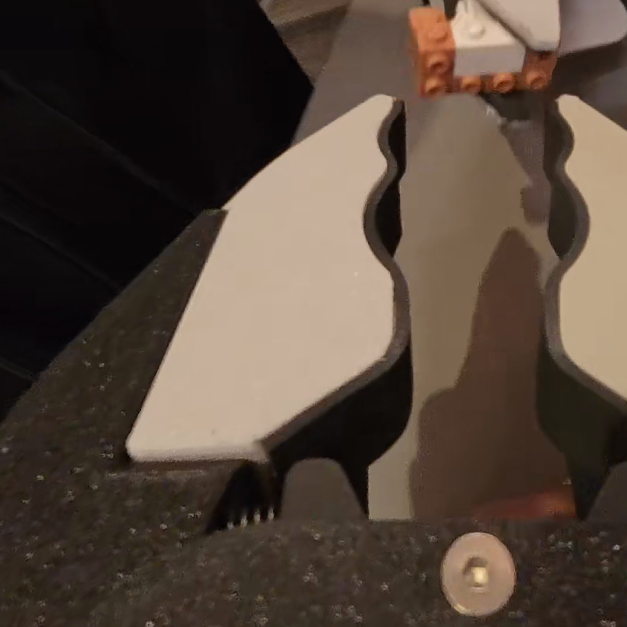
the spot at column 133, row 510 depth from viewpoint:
7.0 cm
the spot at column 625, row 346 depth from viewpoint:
7.0 cm
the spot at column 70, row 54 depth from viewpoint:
23.9 cm
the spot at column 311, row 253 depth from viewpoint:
9.0 cm
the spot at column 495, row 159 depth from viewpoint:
22.8 cm
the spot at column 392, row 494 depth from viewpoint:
20.2 cm
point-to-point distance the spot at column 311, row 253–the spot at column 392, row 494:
12.9 cm
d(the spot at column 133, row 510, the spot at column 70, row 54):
21.6 cm
